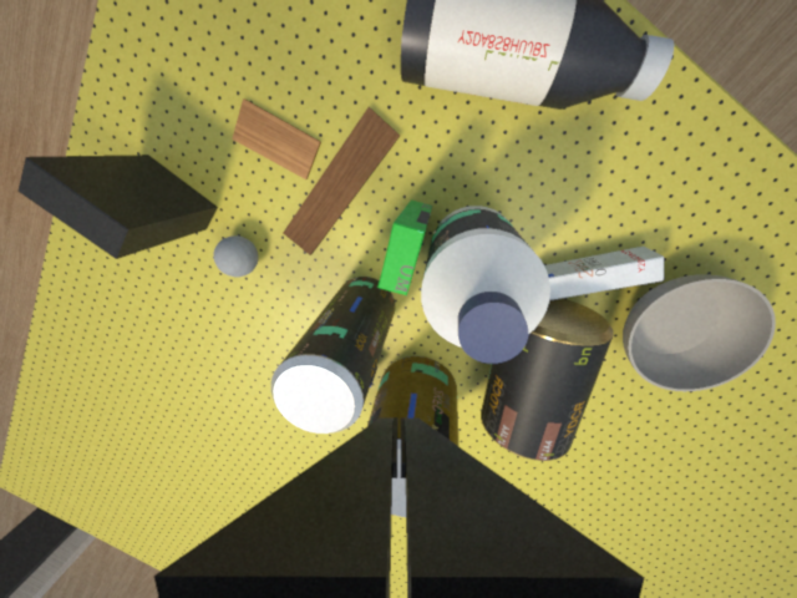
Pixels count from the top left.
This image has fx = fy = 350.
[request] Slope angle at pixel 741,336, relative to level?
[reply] 64 degrees
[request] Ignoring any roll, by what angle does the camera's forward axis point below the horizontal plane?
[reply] 66 degrees
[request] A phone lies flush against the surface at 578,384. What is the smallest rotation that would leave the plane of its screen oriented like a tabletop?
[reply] 22 degrees
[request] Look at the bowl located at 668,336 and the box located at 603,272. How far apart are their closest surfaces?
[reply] 0.2 in
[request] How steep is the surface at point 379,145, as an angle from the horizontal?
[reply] 0 degrees
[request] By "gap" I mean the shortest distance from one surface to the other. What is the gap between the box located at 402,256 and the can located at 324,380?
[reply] 1.3 in
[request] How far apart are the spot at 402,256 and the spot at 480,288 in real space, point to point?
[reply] 1.9 in
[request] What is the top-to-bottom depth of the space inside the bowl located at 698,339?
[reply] 1.1 in
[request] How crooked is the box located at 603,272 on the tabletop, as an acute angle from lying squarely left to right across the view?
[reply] 15 degrees
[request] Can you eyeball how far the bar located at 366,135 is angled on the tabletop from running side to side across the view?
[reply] 50 degrees
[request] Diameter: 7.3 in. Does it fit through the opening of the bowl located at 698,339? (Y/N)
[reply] N
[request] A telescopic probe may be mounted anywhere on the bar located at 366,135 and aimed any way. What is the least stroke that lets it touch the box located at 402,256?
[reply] 1.4 in
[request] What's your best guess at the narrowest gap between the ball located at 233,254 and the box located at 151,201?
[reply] 0.8 in
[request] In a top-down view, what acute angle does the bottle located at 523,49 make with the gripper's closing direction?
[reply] 10 degrees
